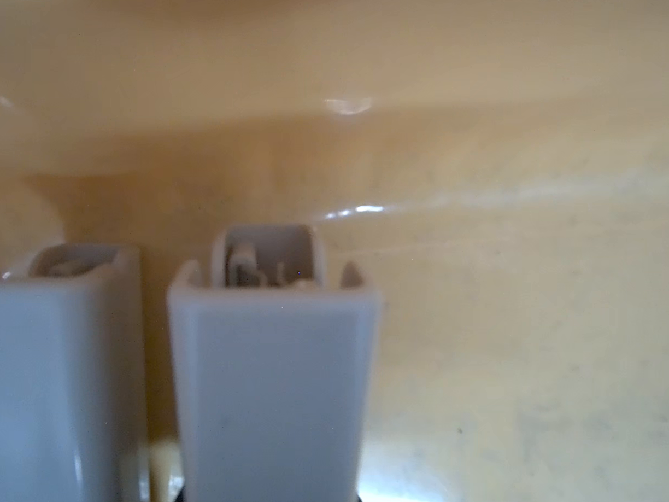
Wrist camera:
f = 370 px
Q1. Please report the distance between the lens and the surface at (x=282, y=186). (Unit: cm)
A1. 9.0 centimeters

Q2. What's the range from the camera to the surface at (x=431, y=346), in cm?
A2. 10.5 centimeters

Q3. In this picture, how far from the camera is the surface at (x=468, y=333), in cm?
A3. 10.6 centimeters

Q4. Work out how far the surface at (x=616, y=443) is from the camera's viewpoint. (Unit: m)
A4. 0.119 meters

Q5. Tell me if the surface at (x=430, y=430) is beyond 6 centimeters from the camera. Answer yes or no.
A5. Yes

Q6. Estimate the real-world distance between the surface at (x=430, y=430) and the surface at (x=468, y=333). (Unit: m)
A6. 0.028 meters

